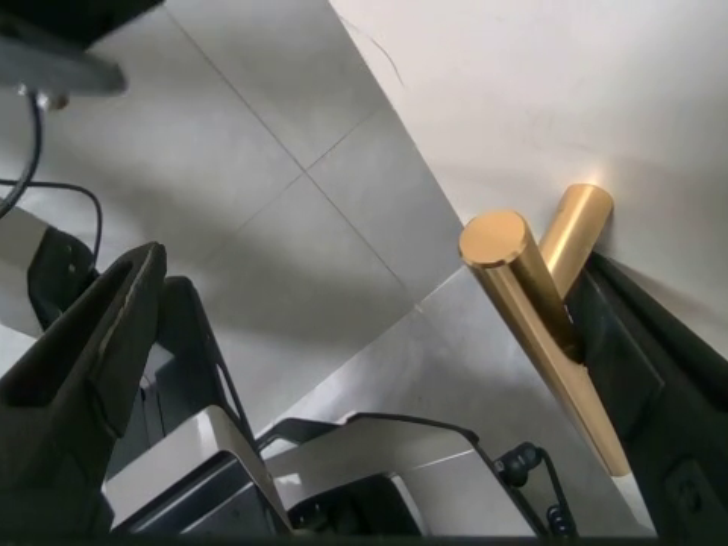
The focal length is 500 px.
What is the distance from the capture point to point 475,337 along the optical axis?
2.802ft

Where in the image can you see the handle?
[537,288]

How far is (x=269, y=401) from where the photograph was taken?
0.911m

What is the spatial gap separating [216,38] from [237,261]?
0.988ft

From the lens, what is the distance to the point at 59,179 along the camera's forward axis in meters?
0.537

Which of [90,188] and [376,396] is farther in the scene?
[376,396]

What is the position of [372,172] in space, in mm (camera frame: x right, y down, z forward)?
(10, -141, 695)

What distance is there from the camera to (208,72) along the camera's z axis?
1.746ft

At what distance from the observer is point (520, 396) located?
76.9cm

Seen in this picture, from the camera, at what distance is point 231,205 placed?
0.642 meters

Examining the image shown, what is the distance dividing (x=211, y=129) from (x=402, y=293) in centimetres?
44.0

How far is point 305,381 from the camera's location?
912 millimetres

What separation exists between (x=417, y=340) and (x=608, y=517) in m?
0.385

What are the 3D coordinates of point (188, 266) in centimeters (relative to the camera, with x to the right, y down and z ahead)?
(-24.6, -0.9, 67.3)

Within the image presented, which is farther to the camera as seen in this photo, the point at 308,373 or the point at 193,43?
the point at 308,373

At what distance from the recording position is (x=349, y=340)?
2.931 ft

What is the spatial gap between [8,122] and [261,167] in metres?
0.279

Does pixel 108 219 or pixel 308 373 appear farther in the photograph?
pixel 308 373
